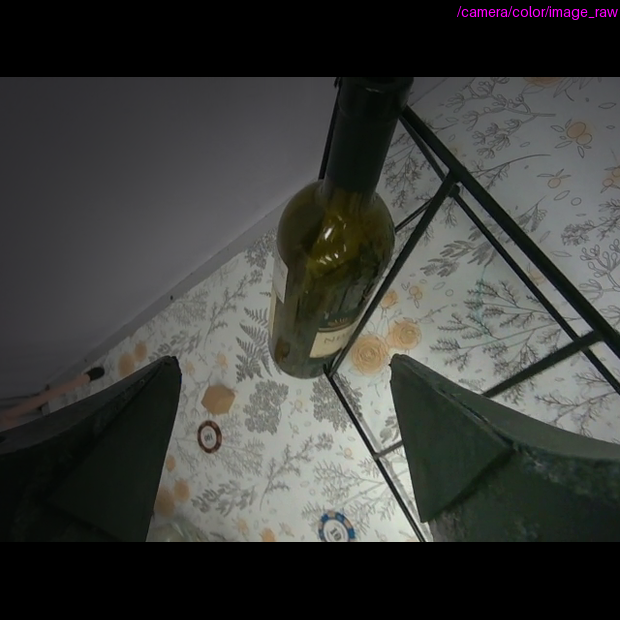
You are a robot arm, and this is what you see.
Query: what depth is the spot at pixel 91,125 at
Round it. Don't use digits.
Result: thirty centimetres
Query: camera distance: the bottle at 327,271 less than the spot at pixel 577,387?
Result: yes
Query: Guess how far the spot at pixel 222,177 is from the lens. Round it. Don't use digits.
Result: forty-one centimetres
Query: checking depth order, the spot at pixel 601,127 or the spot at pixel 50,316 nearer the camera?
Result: the spot at pixel 601,127
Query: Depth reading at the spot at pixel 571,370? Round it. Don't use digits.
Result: thirty-three centimetres
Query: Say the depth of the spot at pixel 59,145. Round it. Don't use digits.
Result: thirty centimetres
